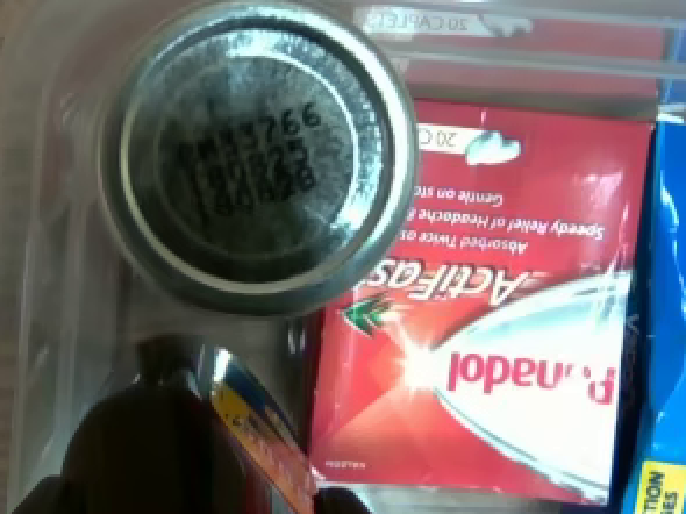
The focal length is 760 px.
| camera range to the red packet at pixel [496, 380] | 7.1 inches. |
